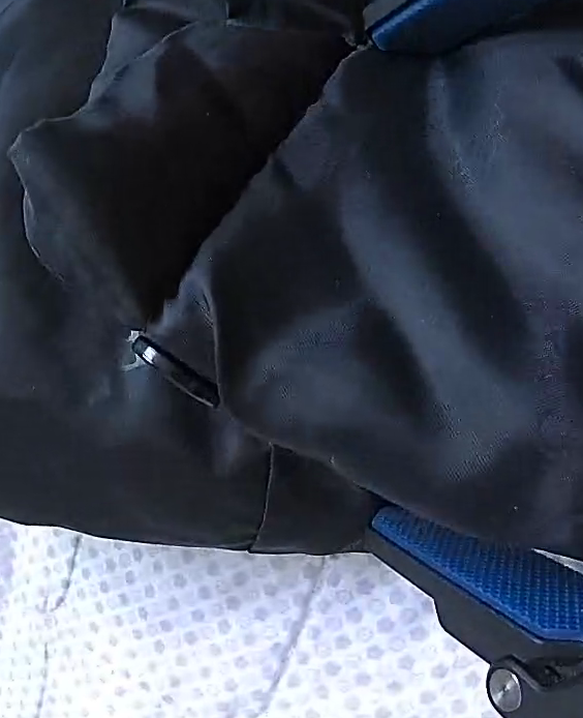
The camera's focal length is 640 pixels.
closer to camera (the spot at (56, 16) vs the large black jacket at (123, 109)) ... large black jacket at (123, 109)
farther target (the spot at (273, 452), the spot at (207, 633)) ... spot at (207, 633)
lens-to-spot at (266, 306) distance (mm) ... 97
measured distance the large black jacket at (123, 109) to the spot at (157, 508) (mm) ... 71
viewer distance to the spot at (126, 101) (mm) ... 94
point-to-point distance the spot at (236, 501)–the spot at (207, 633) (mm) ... 66
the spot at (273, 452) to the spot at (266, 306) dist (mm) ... 27
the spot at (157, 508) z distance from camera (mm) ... 114
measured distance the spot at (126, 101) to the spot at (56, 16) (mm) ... 45
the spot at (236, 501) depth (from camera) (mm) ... 114
